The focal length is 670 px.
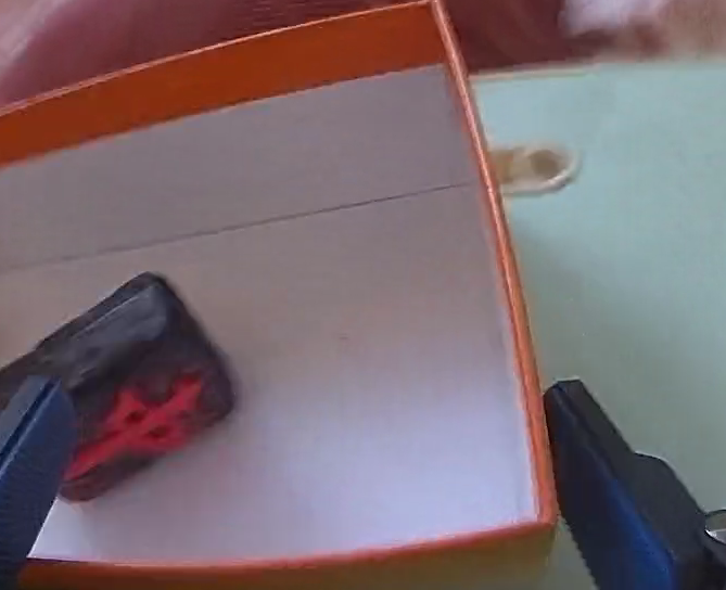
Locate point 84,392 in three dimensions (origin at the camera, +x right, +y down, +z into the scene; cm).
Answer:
(-6.7, 2.5, 15.1)

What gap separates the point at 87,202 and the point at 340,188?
0.277ft

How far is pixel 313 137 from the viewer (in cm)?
19.2

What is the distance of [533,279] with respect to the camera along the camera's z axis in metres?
0.18

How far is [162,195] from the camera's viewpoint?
206mm

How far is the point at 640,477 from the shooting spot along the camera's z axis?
82 millimetres

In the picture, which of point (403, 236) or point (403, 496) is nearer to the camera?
point (403, 496)

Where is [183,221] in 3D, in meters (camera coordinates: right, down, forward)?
(-0.059, -0.024, 0.213)

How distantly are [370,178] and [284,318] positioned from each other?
51 mm

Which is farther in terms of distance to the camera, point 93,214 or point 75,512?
point 93,214

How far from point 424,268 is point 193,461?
0.08 metres

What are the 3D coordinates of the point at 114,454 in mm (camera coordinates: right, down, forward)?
(-63, 43, 160)

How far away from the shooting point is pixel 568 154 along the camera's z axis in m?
0.21

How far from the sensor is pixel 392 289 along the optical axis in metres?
0.19

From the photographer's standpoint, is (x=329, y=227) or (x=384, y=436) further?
(x=329, y=227)

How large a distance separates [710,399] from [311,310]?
0.11m

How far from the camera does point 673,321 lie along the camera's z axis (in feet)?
0.54

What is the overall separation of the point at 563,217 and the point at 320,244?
2.92 inches

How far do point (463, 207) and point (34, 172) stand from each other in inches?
5.46

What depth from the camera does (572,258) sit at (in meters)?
0.18

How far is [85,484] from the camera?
16.0 cm
